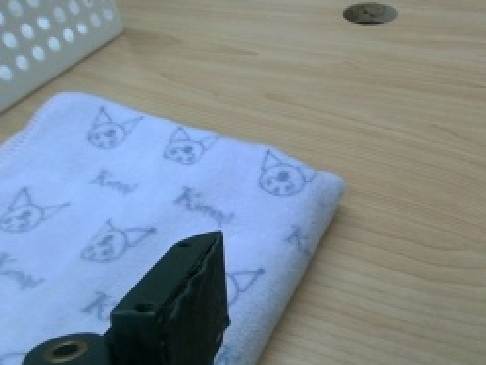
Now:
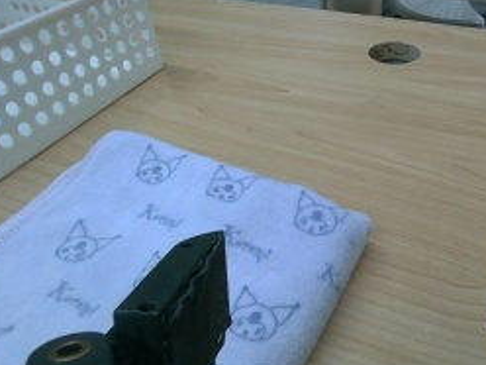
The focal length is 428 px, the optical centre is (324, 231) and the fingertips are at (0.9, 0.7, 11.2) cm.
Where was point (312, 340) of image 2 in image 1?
[278, 308]
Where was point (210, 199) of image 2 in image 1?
[168, 162]
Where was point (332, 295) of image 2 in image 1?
[300, 259]
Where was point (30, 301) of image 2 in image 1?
out of view
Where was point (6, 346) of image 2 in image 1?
out of view
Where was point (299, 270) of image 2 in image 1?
[263, 233]
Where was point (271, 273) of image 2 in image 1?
[233, 238]
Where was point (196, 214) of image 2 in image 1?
[153, 179]
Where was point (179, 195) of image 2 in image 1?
[134, 159]
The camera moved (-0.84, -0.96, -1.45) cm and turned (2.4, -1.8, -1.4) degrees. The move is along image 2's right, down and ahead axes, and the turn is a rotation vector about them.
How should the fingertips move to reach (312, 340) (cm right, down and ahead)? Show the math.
Match in image 1: (278, 308)
Lens distortion: small
Without the rotation = (278, 308) rotated by (-2.4, 1.8, 1.4) degrees = (289, 325)
Shift in x = 289 - 312 = -23 px
Pixels from centre = 289 - 324 = -35 px
Depth = (focal length * move right - pixels from centre * move ahead) / shift = (428 * (-0.84) - (-35) * (-1.45)) / (-23) = (-359.52 - 50.75) / (-23) = -410.27 / (-23) = 17.8 cm
Right of the camera = (x - centre x) * depth / focal length = (312 - 324) * 17.8 / 428 = -0.5 cm
Down from the camera = (y - centre y) * depth / focal length = (340 - 231) * 17.8 / 428 = 4.5 cm
Offset = (right, down, depth) - fingertips = (-0.5, 4.5, 17.8) - (0.9, 0.7, 11.2) = (-1.4, 3.8, 6.6) cm
Would the fingertips close on that exact spot? no
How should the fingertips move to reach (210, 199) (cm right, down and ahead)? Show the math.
Match in image 1: (168, 162)
Lens distortion: small
Without the rotation = (168, 162) rotated by (-2.4, 1.8, 1.4) degrees = (185, 177)
Shift in x = 185 - 210 = -25 px
Pixels from centre = 185 - 324 = -139 px
Depth = (focal length * move right - pixels from centre * move ahead) / shift = (428 * (-0.84) - (-139) * (-1.45)) / (-25) = (-359.52 - 201.55) / (-25) = -561.07 / (-25) = 22.4 cm
Right of the camera = (x - centre x) * depth / focal length = (210 - 324) * 22.4 / 428 = -6.0 cm
Down from the camera = (y - centre y) * depth / focal length = (199 - 231) * 22.4 / 428 = -1.7 cm
Offset = (right, down, depth) - fingertips = (-6.0, -1.7, 22.4) - (0.9, 0.7, 11.2) = (-6.9, -2.4, 11.2) cm
Would the fingertips close on that exact spot? no
